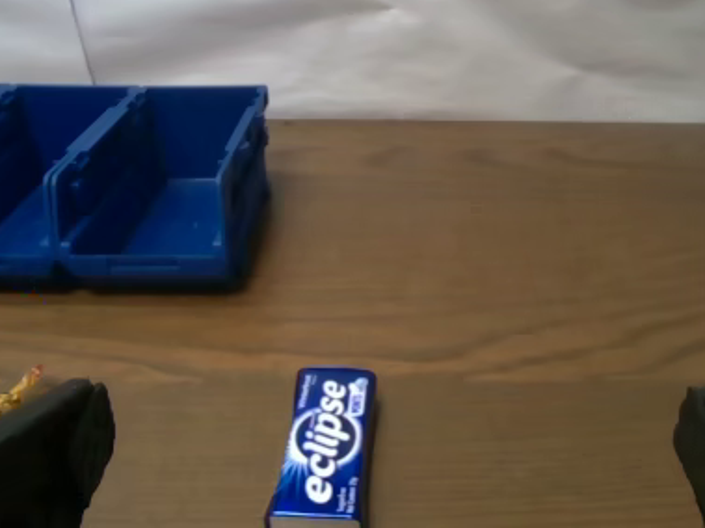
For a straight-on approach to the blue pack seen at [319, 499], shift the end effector 3 centimetres left and 14 centimetres down.
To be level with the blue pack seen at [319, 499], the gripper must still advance 8 centimetres.
